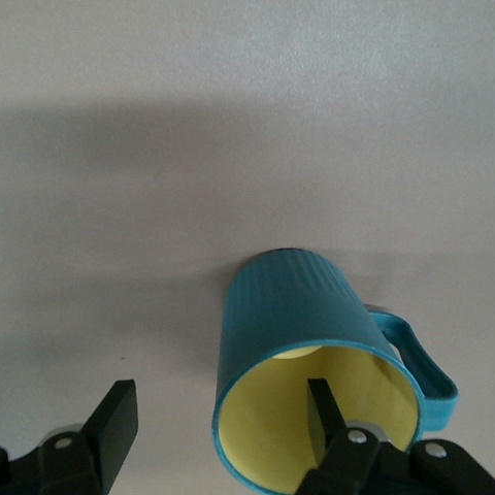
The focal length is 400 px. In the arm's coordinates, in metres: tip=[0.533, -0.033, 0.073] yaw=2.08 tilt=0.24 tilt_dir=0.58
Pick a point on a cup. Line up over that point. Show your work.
Cup: pixel (297, 309)
Spot straight below the gripper: (221, 394)
Offset right in the picture ≈ 0.032 m
Offset up in the picture ≈ 0.035 m
Picture right, in the arm's axes = (cos(yaw), sin(yaw)) = (cos(2.08), sin(2.08)) = (-0.487, 0.873)
Picture up, in the arm's axes = (-sin(yaw), cos(yaw)) = (-0.873, -0.487)
Move = offset right × picture right + offset up × picture up = 0.032 × (-0.487, 0.873) + 0.035 × (-0.873, -0.487) = (-0.046, 0.011) m
Goal = tip + move = (0.533, -0.033) + (-0.046, 0.011) = (0.487, -0.022) m
Length of the move = √((-0.046)² + 0.011²) = 0.047 m
Lined up to begin with (within 0.02 m)? 0.047 ≥ 0.02, so no
